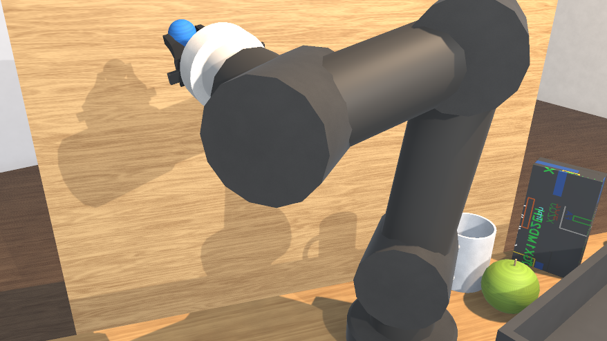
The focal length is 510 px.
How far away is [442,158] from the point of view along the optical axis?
19.16 inches

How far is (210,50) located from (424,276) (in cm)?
31.2

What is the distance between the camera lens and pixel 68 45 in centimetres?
81.6

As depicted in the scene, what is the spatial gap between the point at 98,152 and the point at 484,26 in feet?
2.340

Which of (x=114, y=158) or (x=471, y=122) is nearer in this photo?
(x=471, y=122)

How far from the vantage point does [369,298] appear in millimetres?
563

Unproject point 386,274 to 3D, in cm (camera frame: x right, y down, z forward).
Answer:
(8.8, 11.1, 54.2)

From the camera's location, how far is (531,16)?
3.494ft

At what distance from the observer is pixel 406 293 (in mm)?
543

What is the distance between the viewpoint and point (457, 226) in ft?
1.789

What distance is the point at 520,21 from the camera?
40.8 cm

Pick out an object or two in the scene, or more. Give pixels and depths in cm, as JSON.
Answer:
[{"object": "box", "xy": [558, 216], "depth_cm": 74.2}, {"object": "ball", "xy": [182, 31], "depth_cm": 56.4}]

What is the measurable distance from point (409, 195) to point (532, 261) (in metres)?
0.386

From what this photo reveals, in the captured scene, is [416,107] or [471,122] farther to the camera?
[471,122]

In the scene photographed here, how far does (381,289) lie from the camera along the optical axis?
552mm

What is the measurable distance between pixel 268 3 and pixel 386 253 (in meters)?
0.541

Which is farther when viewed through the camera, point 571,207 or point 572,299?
point 571,207

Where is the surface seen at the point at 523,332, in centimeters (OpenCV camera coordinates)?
(25.2, 18.6, 58.1)
